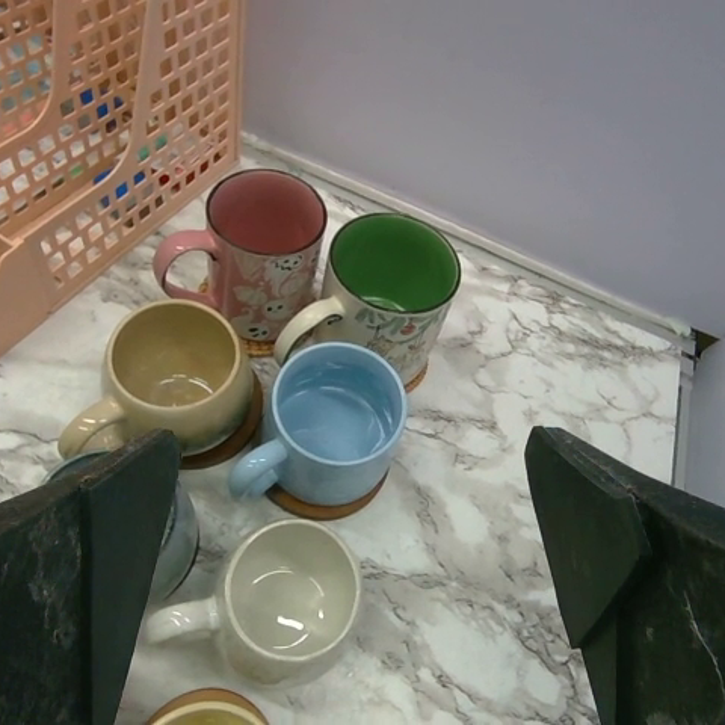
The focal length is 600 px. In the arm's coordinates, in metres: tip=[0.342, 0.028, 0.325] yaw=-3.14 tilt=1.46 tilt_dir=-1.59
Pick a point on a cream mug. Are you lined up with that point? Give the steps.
Cream mug: at (280, 610)
Going straight down, the gripper lands at: (266, 631)
Error right in the picture ~ 0.008 m
Error up in the picture ~ 0.013 m
Picture right, in the arm's axes = (cos(yaw), sin(yaw)) = (cos(-3.14), sin(-3.14)) = (-1.000, -0.002)
Picture up, in the arm's axes = (-sin(yaw), cos(yaw)) = (0.002, -1.000)
Move = error right * picture right + error up * picture up = 0.008 * (-1.000, -0.002) + 0.013 * (0.002, -1.000) = (-0.008, -0.013) m
Target = tip + move = (0.342, 0.028) + (-0.008, -0.013) = (0.334, 0.015) m
Distance to move = sqrt((-0.008)**2 + (-0.013)**2) = 0.015 m
Lined up (within 0.02 m)? 0.015 < 0.02, so yes
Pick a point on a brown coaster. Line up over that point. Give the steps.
Brown coaster: at (192, 461)
Going straight down, the gripper lands at: (266, 631)
Error right in the picture ~ -0.065 m
Error up in the picture ~ 0.116 m
Picture right, in the arm's axes = (cos(yaw), sin(yaw)) = (cos(-3.14), sin(-3.14)) = (-1.000, -0.002)
Picture up, in the arm's axes = (-sin(yaw), cos(yaw)) = (0.002, -1.000)
Move = error right * picture right + error up * picture up = -0.065 * (-1.000, -0.002) + 0.116 * (0.002, -1.000) = (0.065, -0.116) m
Target = tip + move = (0.342, 0.028) + (0.065, -0.116) = (0.407, -0.088) m
Distance to move = sqrt(0.065**2 + (-0.116)**2) = 0.133 m
Lined up before moving (within 0.02 m)? 0.133 >= 0.02, so no
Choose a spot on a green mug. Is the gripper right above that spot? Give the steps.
Green mug: at (391, 283)
Going straight down, the gripper lands at: (266, 631)
Error right in the picture ~ 0.082 m
Error up in the picture ~ 0.282 m
Picture right, in the arm's axes = (cos(yaw), sin(yaw)) = (cos(-3.14), sin(-3.14)) = (-1.000, -0.002)
Picture up, in the arm's axes = (-sin(yaw), cos(yaw)) = (0.002, -1.000)
Move = error right * picture right + error up * picture up = 0.082 * (-1.000, -0.002) + 0.282 * (0.002, -1.000) = (-0.081, -0.282) m
Target = tip + move = (0.342, 0.028) + (-0.081, -0.282) = (0.261, -0.254) m
Distance to move = sqrt((-0.081)**2 + (-0.282)**2) = 0.293 m
Lined up (within 0.02 m)? 0.293 >= 0.02, so no
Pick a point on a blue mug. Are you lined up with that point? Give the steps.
Blue mug: at (334, 422)
Going straight down, the gripper lands at: (266, 631)
Error right in the picture ~ 0.040 m
Error up in the picture ~ 0.156 m
Picture right, in the arm's axes = (cos(yaw), sin(yaw)) = (cos(-3.14), sin(-3.14)) = (-1.000, -0.002)
Picture up, in the arm's axes = (-sin(yaw), cos(yaw)) = (0.002, -1.000)
Move = error right * picture right + error up * picture up = 0.040 * (-1.000, -0.002) + 0.156 * (0.002, -1.000) = (-0.040, -0.156) m
Target = tip + move = (0.342, 0.028) + (-0.040, -0.156) = (0.302, -0.128) m
Distance to move = sqrt((-0.040)**2 + (-0.156)**2) = 0.161 m
Lined up (within 0.02 m)? 0.161 >= 0.02, so no
